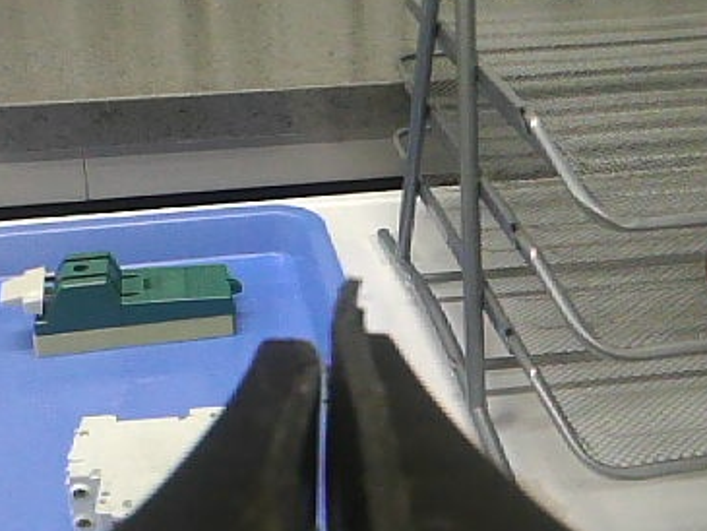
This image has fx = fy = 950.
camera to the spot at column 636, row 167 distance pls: Around 454 mm.
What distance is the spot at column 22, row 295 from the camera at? Around 559 mm.
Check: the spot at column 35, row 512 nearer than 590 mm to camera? Yep.
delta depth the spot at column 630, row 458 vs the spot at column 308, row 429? Around 387 mm.
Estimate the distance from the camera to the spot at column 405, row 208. Around 640 mm.
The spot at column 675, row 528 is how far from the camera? Around 464 mm.
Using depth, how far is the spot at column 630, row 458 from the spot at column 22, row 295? Around 347 mm.
